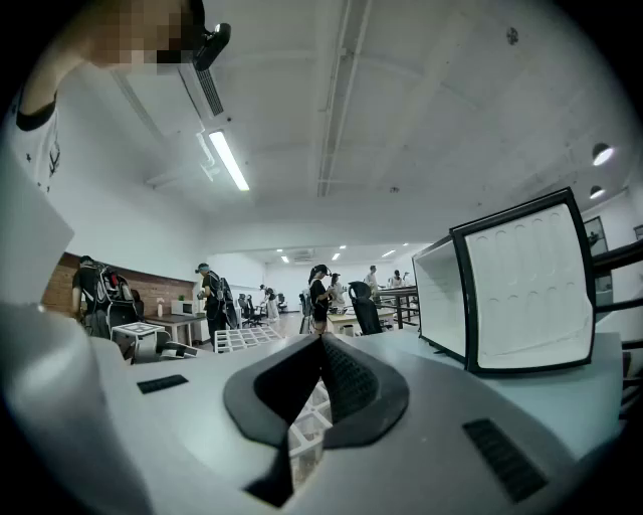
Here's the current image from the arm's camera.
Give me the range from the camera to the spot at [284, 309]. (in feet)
14.3 feet

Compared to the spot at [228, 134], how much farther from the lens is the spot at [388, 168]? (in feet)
2.7 feet

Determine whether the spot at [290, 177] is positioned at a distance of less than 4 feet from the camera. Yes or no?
no

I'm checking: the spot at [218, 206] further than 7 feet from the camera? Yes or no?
yes

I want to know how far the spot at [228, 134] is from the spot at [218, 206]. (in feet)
6.2 feet

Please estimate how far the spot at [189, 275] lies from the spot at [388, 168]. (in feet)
14.7 feet

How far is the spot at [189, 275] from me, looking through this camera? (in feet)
8.6 feet

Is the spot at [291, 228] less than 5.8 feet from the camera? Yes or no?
no

